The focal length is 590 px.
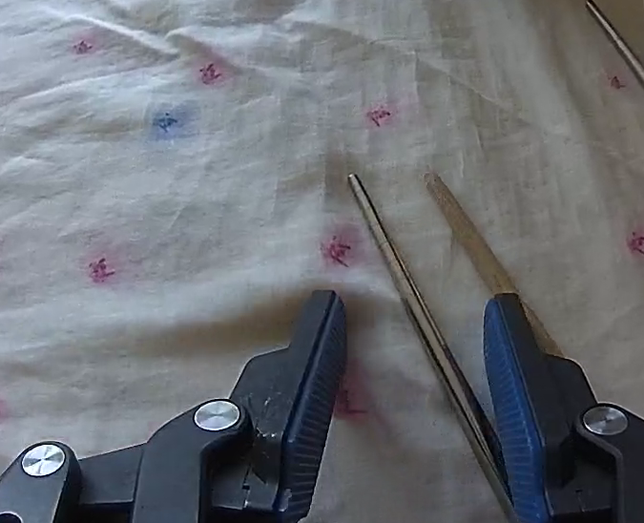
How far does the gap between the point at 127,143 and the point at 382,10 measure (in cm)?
8.8

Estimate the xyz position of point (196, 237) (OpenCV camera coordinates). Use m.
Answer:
(-0.031, -0.005, 0.141)

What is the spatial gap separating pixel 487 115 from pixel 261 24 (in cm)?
7.4

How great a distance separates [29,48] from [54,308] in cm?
9.5

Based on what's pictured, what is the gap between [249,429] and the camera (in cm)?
8.2

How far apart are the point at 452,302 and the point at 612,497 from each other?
6.9 centimetres

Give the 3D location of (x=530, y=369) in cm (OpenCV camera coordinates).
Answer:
(3.3, 1.9, 9.2)

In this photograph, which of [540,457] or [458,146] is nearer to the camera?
[540,457]

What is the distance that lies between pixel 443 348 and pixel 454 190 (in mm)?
41

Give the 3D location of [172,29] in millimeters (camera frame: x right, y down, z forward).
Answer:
(-49, -71, 171)

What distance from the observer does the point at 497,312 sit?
0.373ft

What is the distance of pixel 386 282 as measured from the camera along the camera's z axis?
0.134m

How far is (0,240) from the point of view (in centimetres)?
14.2

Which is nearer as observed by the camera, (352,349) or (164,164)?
(352,349)

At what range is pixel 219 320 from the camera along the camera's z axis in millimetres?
132

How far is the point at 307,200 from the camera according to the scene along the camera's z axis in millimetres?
144

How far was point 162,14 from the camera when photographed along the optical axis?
17.4cm

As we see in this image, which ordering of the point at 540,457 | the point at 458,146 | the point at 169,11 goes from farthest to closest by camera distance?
the point at 169,11
the point at 458,146
the point at 540,457

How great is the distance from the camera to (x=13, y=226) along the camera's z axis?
14.4 centimetres

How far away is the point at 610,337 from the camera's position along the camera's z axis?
0.412 feet

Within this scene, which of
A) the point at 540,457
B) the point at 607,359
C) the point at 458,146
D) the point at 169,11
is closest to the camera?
the point at 540,457

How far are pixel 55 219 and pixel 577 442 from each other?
0.131 metres
